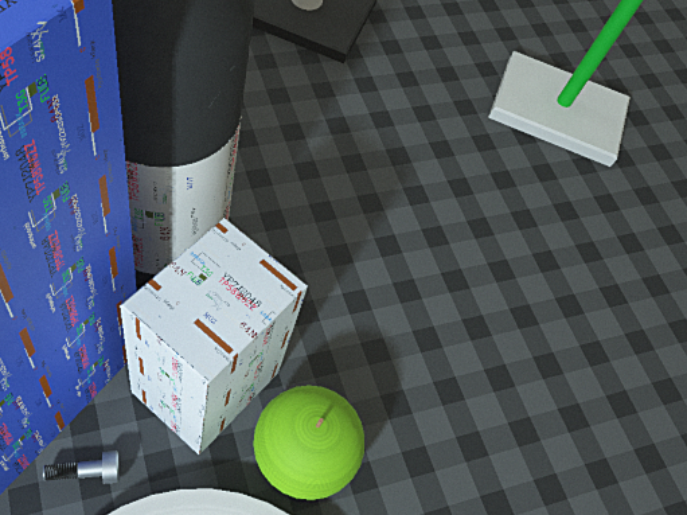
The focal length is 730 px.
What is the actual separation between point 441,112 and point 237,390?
0.348 meters

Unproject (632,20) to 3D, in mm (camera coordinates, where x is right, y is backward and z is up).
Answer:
(296, -780, 244)

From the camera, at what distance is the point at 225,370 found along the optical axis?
0.363 metres

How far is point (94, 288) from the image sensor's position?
36.4 cm

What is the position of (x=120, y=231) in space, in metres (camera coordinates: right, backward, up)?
(-0.110, -0.351, 0.013)

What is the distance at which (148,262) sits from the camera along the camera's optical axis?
46.0cm

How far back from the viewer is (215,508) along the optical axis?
0.425 metres

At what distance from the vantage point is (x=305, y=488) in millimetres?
417

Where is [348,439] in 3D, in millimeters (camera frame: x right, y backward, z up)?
(3, -423, -106)

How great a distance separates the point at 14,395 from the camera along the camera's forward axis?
35.5 centimetres

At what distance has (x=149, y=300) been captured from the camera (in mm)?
367

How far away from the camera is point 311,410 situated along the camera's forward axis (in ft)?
1.388

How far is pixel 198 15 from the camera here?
1.018 feet
